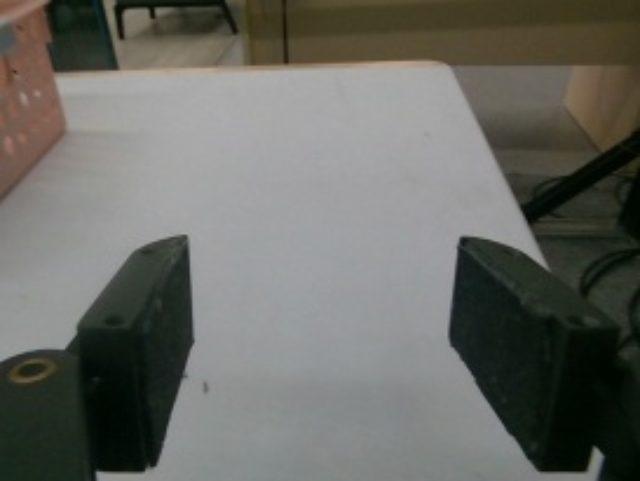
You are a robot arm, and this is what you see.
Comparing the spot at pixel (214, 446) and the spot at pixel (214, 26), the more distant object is the spot at pixel (214, 26).
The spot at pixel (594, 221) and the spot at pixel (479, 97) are 3.0 feet apart.
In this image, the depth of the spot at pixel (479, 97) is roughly 7.1 feet.
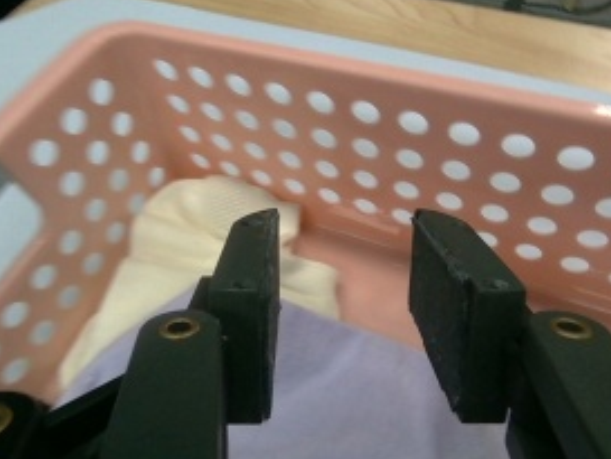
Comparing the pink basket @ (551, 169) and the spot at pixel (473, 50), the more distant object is the spot at pixel (473, 50).
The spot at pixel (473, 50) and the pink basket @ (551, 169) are 0.6 feet apart.
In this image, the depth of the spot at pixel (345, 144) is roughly 0.5 feet.
